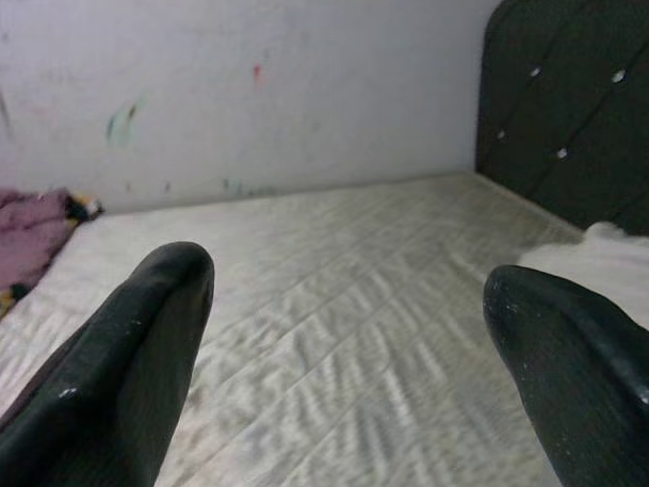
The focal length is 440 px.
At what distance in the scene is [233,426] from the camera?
0.572m

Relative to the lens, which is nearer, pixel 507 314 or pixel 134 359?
pixel 134 359

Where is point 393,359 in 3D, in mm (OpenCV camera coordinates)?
(107, 179, 669)

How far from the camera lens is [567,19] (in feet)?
3.150

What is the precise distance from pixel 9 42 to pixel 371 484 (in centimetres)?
135.5

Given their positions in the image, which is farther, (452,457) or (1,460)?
(452,457)

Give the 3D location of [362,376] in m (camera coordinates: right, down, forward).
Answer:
(0.056, 0.197, 0.639)

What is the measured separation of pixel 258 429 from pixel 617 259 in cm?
54.5

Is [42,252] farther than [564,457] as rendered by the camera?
Yes

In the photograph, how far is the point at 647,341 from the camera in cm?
6.3

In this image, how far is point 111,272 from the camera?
99.6 centimetres

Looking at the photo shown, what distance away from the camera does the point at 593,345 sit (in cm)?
6.5

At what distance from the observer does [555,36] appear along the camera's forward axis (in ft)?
3.269

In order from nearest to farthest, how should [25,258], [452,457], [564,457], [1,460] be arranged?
[1,460] → [564,457] → [452,457] → [25,258]

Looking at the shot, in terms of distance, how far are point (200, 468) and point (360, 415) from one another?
8.24 inches

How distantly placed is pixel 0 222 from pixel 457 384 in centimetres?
125.3

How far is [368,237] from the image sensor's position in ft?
3.492

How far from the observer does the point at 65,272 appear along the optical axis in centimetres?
101.4

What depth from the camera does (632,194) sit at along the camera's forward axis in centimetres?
85.4

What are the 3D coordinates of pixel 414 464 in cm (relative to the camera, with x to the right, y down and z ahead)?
(10.4, 25.8, 50.4)

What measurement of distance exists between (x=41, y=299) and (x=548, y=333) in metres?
1.050

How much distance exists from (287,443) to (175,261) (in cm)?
51.7

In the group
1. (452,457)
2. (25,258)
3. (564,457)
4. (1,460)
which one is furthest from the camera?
(25,258)
